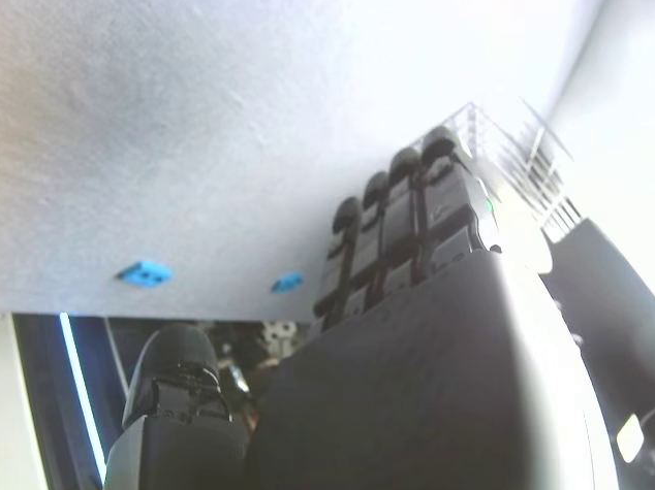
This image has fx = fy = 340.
- Which sits further from the lens, the surface at (338, 154) or the surface at (282, 72)?
- The surface at (338, 154) is further.
- Along the viewing direction, how far away is the surface at (221, 223) in metres? A rough figure will do.
- 0.34 m or so.
- Give me the range from the camera to the surface at (626, 343). (Unit: metres) A rough figure will do.
- Maybe 0.49 m.
- What's the distance from my viewpoint to the surface at (250, 303) in metres? A rough figure will do.
- 0.58 m, roughly.
- Tell me the distance from the viewpoint to the surface at (612, 183). (Unit: metres) A rough figure will do.
- Its depth is about 0.46 m.
